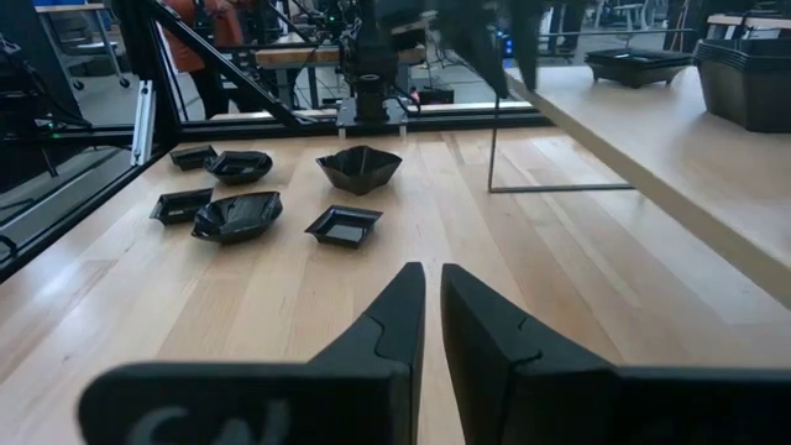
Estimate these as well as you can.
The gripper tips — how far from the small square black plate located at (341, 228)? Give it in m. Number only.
0.336
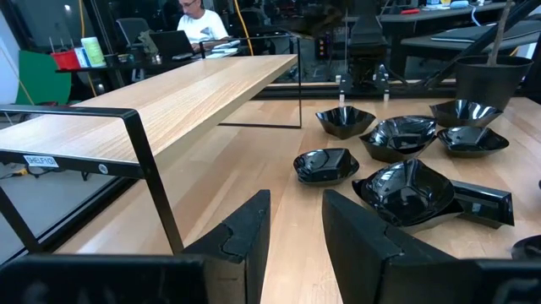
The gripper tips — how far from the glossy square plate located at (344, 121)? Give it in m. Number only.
0.421
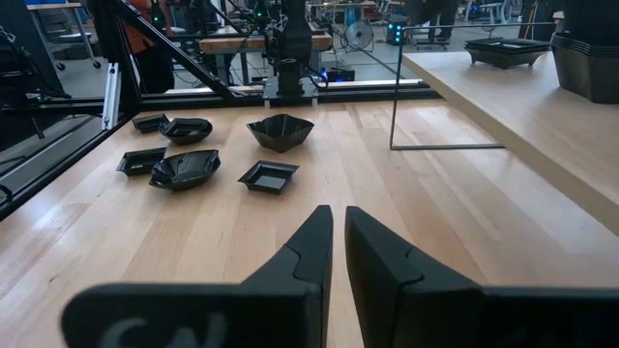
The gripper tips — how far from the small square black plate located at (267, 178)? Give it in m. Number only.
0.336
